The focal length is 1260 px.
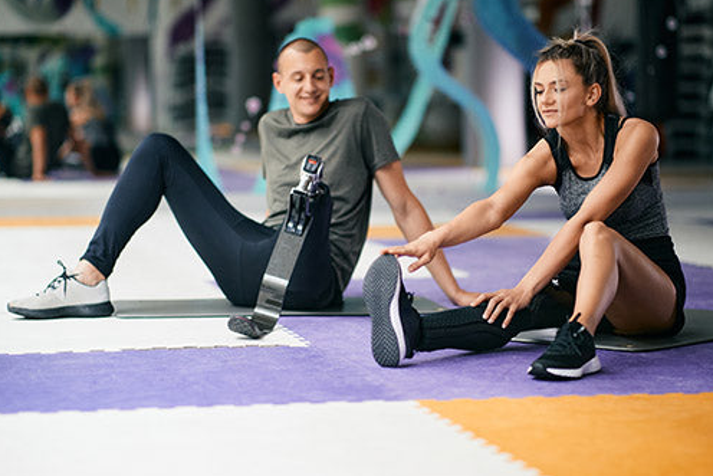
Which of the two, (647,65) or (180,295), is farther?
(647,65)

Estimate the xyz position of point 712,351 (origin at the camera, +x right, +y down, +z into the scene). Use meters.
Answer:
(1.17, 0.37, 4.13)

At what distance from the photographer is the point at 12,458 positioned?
9.33ft

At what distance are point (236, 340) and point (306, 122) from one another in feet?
3.14

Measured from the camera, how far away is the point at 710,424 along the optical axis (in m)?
3.14

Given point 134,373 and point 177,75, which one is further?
point 177,75

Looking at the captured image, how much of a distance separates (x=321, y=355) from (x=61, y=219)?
626cm

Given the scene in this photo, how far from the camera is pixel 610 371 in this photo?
3.79 metres

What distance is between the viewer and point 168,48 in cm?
2383

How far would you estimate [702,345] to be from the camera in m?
4.23

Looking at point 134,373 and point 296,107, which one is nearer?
point 134,373

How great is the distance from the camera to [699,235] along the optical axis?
8464mm

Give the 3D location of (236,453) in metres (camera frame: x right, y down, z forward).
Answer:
(-0.27, 0.49, 2.87)

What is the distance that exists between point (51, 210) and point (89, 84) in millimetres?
4520

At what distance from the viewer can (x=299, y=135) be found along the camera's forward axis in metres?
4.86

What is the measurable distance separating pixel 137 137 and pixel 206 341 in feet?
84.1

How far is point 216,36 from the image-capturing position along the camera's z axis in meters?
28.8

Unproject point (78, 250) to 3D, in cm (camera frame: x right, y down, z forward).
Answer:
(-165, 8, 746)

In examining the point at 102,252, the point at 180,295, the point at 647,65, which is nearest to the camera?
the point at 102,252

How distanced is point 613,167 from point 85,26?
17125 mm

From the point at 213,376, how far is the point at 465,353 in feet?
2.87

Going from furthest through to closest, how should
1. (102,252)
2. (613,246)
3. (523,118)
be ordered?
(523,118)
(102,252)
(613,246)

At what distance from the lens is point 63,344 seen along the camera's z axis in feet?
14.0
